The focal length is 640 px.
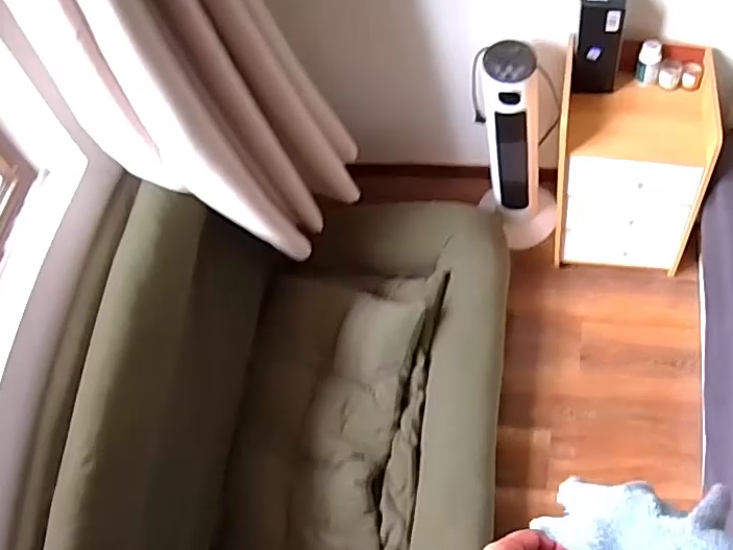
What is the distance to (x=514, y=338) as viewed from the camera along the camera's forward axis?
165.2 cm

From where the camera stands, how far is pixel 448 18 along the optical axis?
54.26 inches

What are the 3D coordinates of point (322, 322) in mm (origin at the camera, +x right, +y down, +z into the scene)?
(-106, 109, 1532)

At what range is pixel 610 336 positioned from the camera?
1553 mm

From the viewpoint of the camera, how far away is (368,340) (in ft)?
4.83

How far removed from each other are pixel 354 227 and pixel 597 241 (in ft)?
2.00

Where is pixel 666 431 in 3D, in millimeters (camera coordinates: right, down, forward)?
(713, 377, 1390)

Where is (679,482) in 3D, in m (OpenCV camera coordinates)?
(0.710, 0.482, 1.300)

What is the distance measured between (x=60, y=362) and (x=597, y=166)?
1149 millimetres

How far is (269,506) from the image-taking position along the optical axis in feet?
4.56

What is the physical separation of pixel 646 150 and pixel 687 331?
0.54 metres

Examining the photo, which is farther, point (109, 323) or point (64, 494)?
point (109, 323)

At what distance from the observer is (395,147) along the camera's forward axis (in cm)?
163.1

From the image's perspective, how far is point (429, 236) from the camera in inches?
63.62

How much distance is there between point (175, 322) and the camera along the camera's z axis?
4.176 feet

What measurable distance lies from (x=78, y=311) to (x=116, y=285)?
9.0cm

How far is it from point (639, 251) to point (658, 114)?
1.265 ft

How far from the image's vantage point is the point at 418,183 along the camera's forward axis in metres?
1.75

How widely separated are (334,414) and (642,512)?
1075mm
